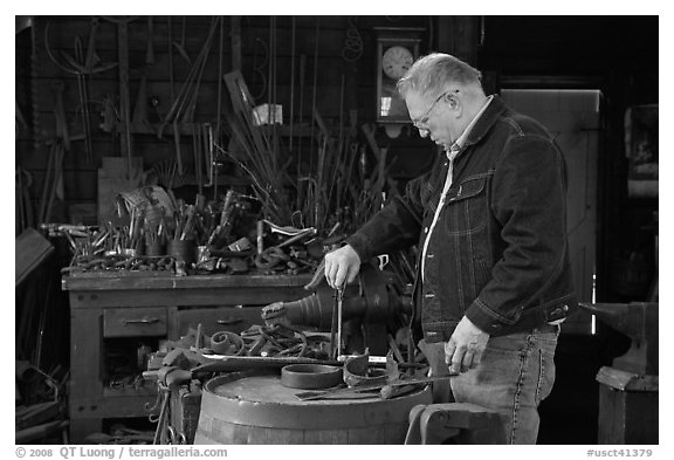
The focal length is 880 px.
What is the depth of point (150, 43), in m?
5.773
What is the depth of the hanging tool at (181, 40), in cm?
581.6
